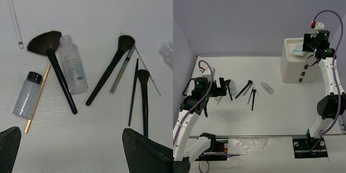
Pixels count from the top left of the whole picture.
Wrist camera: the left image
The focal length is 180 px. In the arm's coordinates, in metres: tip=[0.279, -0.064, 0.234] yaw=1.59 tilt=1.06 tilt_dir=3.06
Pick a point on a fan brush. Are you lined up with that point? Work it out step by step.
Fan brush: pixel (56, 67)
Spot straight below the gripper: (58, 136)
Offset right in the image: about -0.007 m
Offset up in the image: about 0.142 m
Image right, in the arm's axes = (cos(yaw), sin(yaw)) = (cos(1.59), sin(1.59)) = (-0.019, 1.000)
Image up, in the arm's axes = (-sin(yaw), cos(yaw)) = (-1.000, -0.019)
Move = offset right * image right + offset up * image up = -0.007 * (-0.019, 1.000) + 0.142 * (-1.000, -0.019) = (-0.142, -0.010) m
New position = tip + move = (0.279, -0.064) + (-0.142, -0.010) = (0.137, -0.074) m
Distance to move = sqrt((-0.142)^2 + (-0.010)^2) = 0.142 m
Lined up (within 0.02 m)? 0.142 >= 0.02, so no
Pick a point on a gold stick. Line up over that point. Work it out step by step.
Gold stick: pixel (37, 99)
Spot straight below the gripper: (58, 136)
Offset right in the image: about -0.045 m
Offset up in the image: about 0.073 m
Image right, in the arm's axes = (cos(yaw), sin(yaw)) = (cos(1.59), sin(1.59)) = (-0.019, 1.000)
Image up, in the arm's axes = (-sin(yaw), cos(yaw)) = (-1.000, -0.019)
Move = offset right * image right + offset up * image up = -0.045 * (-0.019, 1.000) + 0.073 * (-1.000, -0.019) = (-0.072, -0.046) m
New position = tip + move = (0.279, -0.064) + (-0.072, -0.046) = (0.207, -0.110) m
Distance to move = sqrt((-0.072)^2 + (-0.046)^2) = 0.085 m
Lined up to begin with (within 0.02 m)? 0.085 >= 0.02, so no
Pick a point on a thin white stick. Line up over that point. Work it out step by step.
Thin white stick: pixel (16, 24)
Spot straight below the gripper: (58, 136)
Offset right in the image: about -0.096 m
Offset up in the image: about 0.238 m
Image right, in the arm's axes = (cos(yaw), sin(yaw)) = (cos(1.59), sin(1.59)) = (-0.019, 1.000)
Image up, in the arm's axes = (-sin(yaw), cos(yaw)) = (-1.000, -0.019)
Move = offset right * image right + offset up * image up = -0.096 * (-0.019, 1.000) + 0.238 * (-1.000, -0.019) = (-0.236, -0.101) m
New position = tip + move = (0.279, -0.064) + (-0.236, -0.101) = (0.043, -0.165) m
Distance to move = sqrt((-0.236)^2 + (-0.101)^2) = 0.257 m
Lined up to begin with (within 0.02 m)? 0.257 >= 0.02, so no
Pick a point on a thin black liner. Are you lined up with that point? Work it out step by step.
Thin black liner: pixel (133, 92)
Spot straight below the gripper: (58, 136)
Offset right in the image: about 0.167 m
Offset up in the image: about 0.099 m
Image right, in the arm's axes = (cos(yaw), sin(yaw)) = (cos(1.59), sin(1.59)) = (-0.019, 1.000)
Image up, in the arm's axes = (-sin(yaw), cos(yaw)) = (-1.000, -0.019)
Move = offset right * image right + offset up * image up = 0.167 * (-0.019, 1.000) + 0.099 * (-1.000, -0.019) = (-0.102, 0.165) m
New position = tip + move = (0.279, -0.064) + (-0.102, 0.165) = (0.177, 0.101) m
Distance to move = sqrt((-0.102)^2 + 0.165^2) = 0.194 m
Lined up (within 0.02 m)? 0.194 >= 0.02, so no
